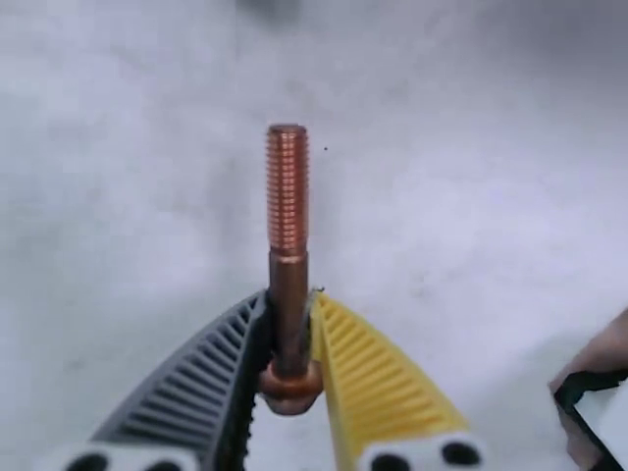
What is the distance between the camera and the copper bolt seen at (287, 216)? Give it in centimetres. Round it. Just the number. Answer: 11
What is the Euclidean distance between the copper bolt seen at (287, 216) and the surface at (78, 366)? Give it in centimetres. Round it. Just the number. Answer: 10
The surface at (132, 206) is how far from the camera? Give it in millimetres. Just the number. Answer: 129
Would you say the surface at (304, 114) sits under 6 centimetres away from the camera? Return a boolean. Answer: False
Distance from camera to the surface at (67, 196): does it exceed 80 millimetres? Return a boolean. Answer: True
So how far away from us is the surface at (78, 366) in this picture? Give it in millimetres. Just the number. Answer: 153
